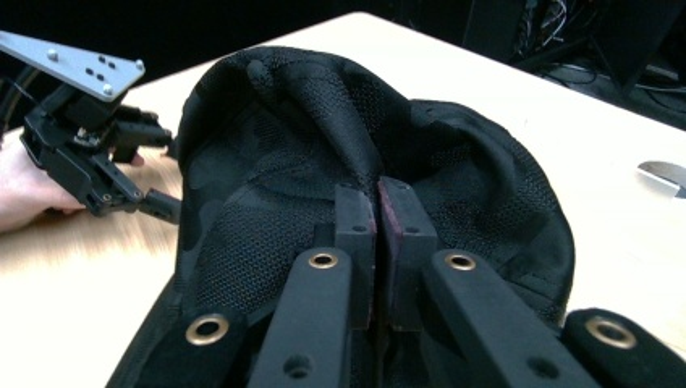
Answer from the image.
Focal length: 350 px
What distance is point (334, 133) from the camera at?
0.100 m, roughly.
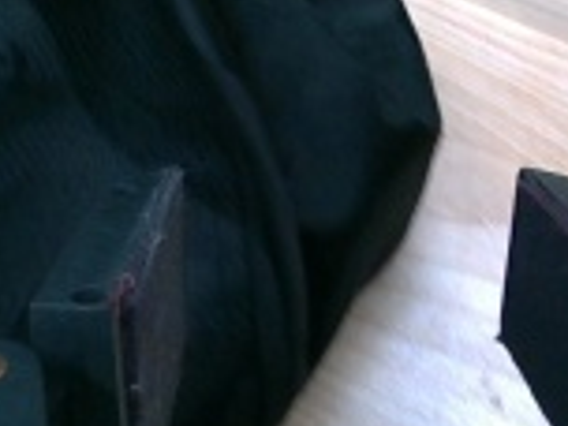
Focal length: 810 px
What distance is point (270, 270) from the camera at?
0.125 m, roughly.
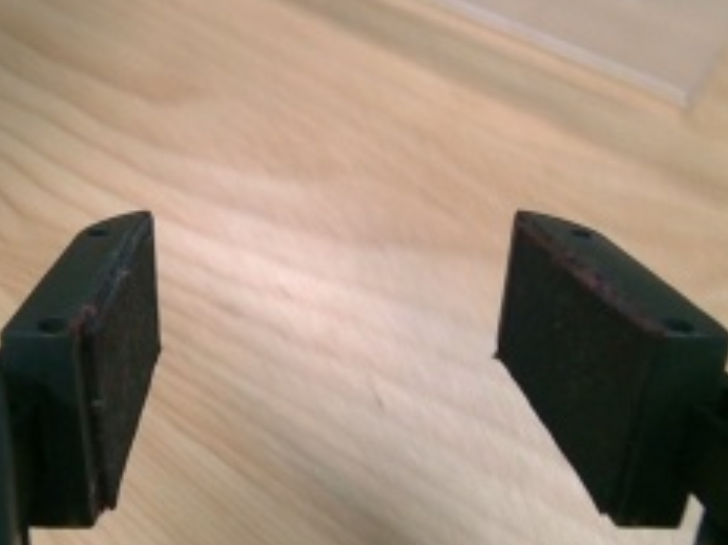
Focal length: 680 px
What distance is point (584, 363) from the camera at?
0.082 m, roughly.
